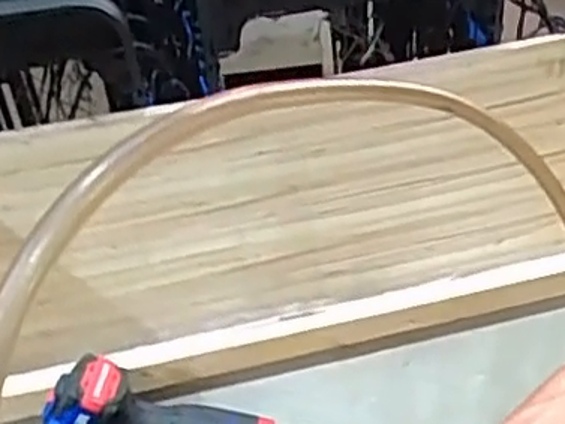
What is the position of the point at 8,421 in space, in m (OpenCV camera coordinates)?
(-0.253, 0.194, 0.888)

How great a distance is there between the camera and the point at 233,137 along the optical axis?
1.456 m

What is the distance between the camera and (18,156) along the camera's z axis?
137.2cm

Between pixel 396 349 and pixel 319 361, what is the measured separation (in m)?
0.098

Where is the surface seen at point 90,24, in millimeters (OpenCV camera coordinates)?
(-264, -260, 1282)

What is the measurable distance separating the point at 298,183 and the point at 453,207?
296mm

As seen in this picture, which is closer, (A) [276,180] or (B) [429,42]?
(A) [276,180]

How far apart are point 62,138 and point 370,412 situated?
645 mm

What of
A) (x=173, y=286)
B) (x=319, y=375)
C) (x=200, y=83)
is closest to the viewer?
(x=319, y=375)

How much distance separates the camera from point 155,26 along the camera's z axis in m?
1.409

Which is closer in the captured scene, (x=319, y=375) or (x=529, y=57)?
(x=319, y=375)

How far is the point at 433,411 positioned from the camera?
1.031m

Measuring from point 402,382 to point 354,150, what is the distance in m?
0.575

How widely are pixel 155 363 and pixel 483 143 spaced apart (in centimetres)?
84.8

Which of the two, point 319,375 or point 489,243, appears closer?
point 319,375

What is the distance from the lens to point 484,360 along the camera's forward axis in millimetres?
1009

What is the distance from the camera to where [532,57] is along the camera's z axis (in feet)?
4.983

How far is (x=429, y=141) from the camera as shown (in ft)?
4.988

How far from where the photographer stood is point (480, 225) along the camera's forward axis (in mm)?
1666

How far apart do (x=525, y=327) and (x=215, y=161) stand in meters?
0.658

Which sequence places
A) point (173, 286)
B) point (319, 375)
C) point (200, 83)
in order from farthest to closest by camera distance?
point (173, 286) → point (200, 83) → point (319, 375)

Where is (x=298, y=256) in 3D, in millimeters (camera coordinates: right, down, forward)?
(31, 79, 1629)

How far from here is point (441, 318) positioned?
93.0 cm
